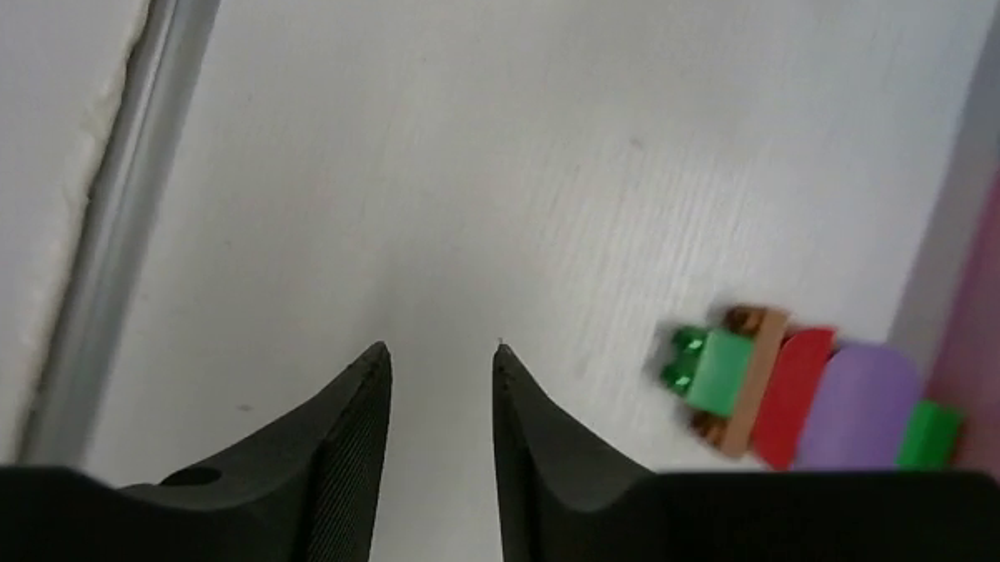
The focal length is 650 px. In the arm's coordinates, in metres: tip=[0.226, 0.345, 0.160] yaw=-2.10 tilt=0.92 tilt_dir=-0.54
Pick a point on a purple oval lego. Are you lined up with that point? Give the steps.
Purple oval lego: pixel (869, 393)
Going straight down, the gripper lands at: (449, 335)
Offset right in the image ~ 0.167 m
Offset up in the image ~ -0.020 m
Image right, in the arm's axes = (cos(yaw), sin(yaw)) = (cos(-2.10), sin(-2.10)) = (-0.505, -0.863)
Image up, in the arm's axes = (-sin(yaw), cos(yaw)) = (0.863, -0.505)
Move = offset right * image right + offset up * image up = 0.167 * (-0.505, -0.863) + (-0.020) * (0.863, -0.505) = (-0.102, -0.134) m
Target = tip + move = (0.226, 0.345) + (-0.102, -0.134) = (0.124, 0.211) m
Distance to move = sqrt((-0.102)**2 + (-0.134)**2) = 0.168 m
Lined up (within 0.02 m)? 0.168 >= 0.02, so no
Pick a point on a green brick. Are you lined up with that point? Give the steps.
Green brick: pixel (930, 431)
Going straight down, the gripper lands at: (449, 335)
Offset right in the image ~ 0.192 m
Offset up in the image ~ -0.036 m
Image right, in the arm's axes = (cos(yaw), sin(yaw)) = (cos(-2.10), sin(-2.10)) = (-0.505, -0.863)
Image up, in the arm's axes = (-sin(yaw), cos(yaw)) = (0.863, -0.505)
Move = offset right * image right + offset up * image up = 0.192 * (-0.505, -0.863) + (-0.036) * (0.863, -0.505) = (-0.128, -0.148) m
Target = tip + move = (0.226, 0.345) + (-0.128, -0.148) = (0.098, 0.197) m
Distance to move = sqrt((-0.128)**2 + (-0.148)**2) = 0.196 m
Lined up (within 0.02 m)? 0.196 >= 0.02, so no
